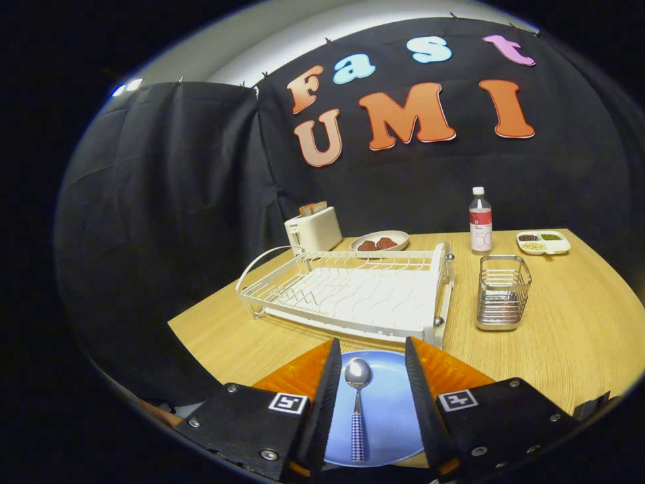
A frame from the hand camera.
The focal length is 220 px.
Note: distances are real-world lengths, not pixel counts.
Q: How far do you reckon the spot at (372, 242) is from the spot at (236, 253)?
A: ~69.3cm
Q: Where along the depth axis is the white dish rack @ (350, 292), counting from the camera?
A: ~44.2cm
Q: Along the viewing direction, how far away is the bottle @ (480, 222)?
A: ~42.0cm
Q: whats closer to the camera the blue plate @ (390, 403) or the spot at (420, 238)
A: the blue plate @ (390, 403)
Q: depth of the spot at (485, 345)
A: ~20.4cm
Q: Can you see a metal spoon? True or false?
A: true
